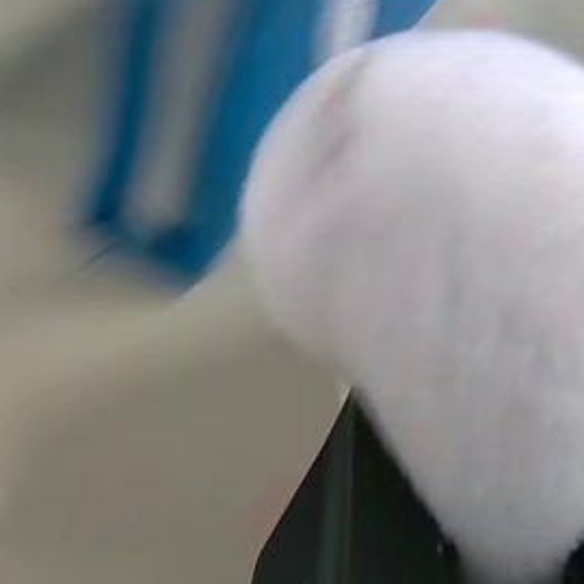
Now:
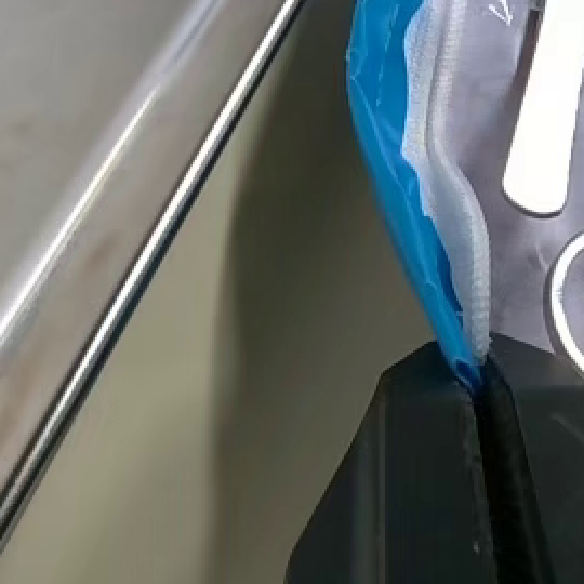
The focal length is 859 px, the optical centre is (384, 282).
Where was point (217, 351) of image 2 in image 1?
out of view
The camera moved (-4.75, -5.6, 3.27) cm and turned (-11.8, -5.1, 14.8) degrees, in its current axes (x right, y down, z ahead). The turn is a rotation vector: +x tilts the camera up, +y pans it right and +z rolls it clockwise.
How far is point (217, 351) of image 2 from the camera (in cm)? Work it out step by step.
In image 1: out of view, so can't triangulate
Estimated depth ≈ 11.3 cm
